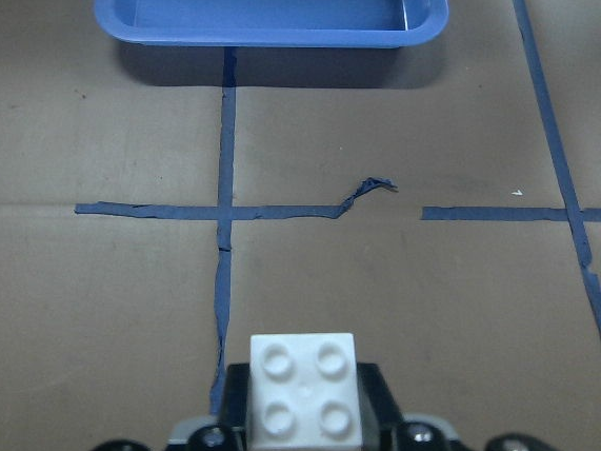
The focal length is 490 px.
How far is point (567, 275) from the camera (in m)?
0.319
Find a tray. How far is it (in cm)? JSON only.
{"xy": [291, 6], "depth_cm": 40.5}
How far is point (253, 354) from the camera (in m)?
0.150
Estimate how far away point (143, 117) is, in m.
0.365
